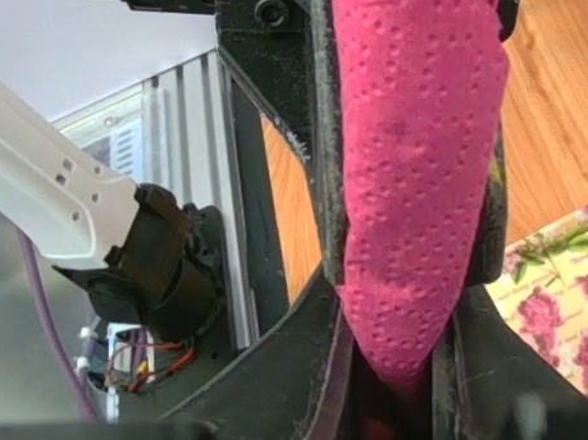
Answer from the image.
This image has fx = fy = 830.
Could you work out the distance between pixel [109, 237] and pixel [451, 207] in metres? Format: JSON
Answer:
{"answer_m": 0.498}
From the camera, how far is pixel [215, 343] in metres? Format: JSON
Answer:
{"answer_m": 0.678}
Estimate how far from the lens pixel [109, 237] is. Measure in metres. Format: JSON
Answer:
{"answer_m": 0.571}
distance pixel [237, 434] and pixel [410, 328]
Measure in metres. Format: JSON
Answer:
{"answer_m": 0.033}
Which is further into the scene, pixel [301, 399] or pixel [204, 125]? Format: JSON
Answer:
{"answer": "pixel [204, 125]"}
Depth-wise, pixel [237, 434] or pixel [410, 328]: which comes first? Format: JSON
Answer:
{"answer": "pixel [237, 434]"}
